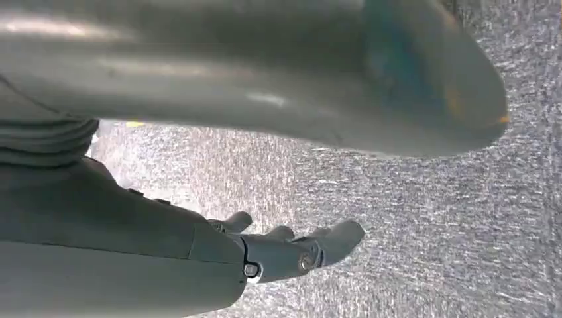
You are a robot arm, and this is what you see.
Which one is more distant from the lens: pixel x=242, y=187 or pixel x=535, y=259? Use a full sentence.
Seen from the camera, of pixel x=242, y=187 and pixel x=535, y=259 the further one is pixel x=242, y=187.
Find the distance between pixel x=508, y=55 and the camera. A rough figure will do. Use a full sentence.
The image puts pixel x=508, y=55 at a depth of 588 millimetres.
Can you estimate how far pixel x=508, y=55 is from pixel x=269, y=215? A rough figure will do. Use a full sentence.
The straight-line distance between pixel x=269, y=215 and pixel x=508, y=55 is 745 millimetres.
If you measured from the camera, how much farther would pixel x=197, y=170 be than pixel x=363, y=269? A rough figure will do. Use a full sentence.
The additional distance from the camera to pixel x=197, y=170, beyond pixel x=363, y=269, is 483 millimetres.
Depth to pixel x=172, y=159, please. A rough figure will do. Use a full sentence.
From where the picture was taken, pixel x=172, y=159 is about 1357 millimetres away.
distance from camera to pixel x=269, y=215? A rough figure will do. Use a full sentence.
From where the picture was taken, pixel x=269, y=215 is about 953 millimetres away.
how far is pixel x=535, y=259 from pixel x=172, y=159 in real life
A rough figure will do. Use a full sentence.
The vector from pixel x=172, y=159 to pixel x=535, y=259 has a length of 1304 millimetres.
